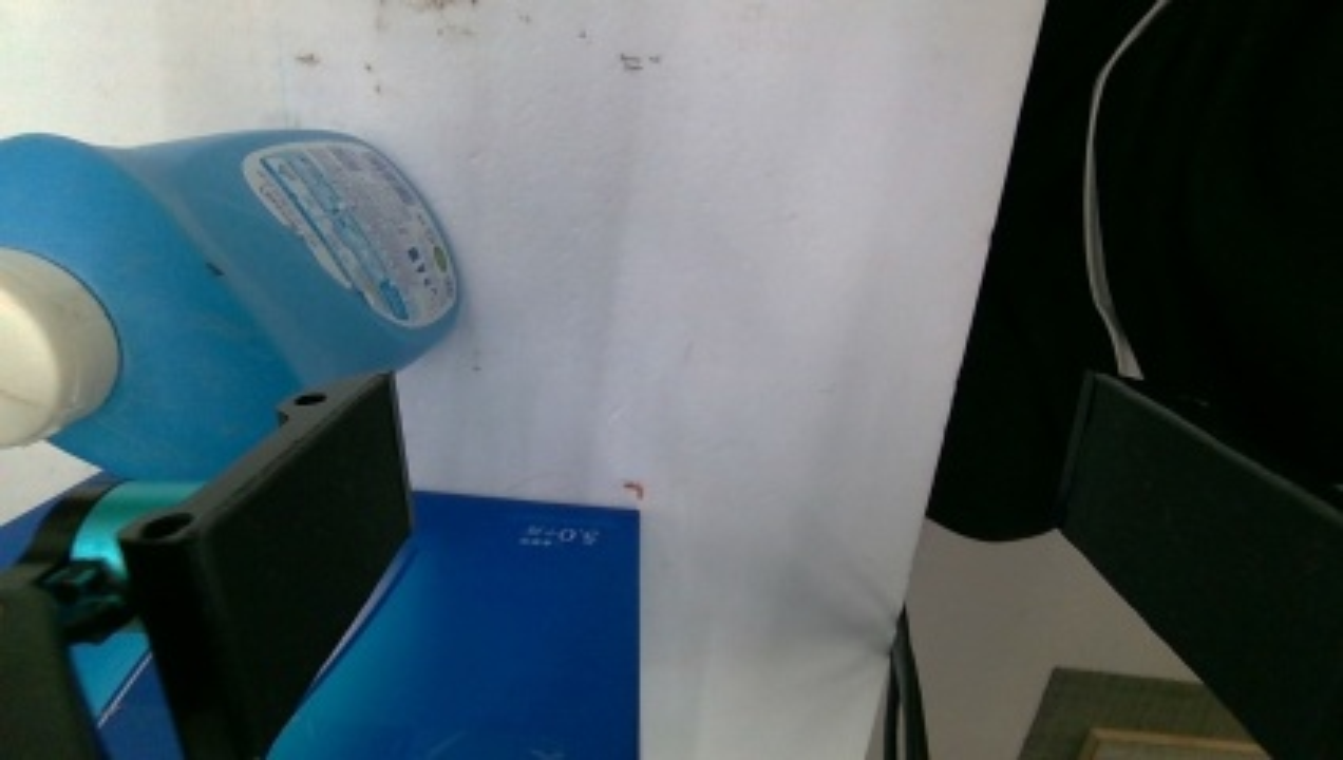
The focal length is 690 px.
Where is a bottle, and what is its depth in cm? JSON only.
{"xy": [239, 299], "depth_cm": 14.3}
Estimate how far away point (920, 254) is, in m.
0.31
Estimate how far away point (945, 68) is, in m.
0.28
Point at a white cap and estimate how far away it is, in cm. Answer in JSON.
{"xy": [49, 365], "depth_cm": 11.0}
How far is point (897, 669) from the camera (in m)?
0.37
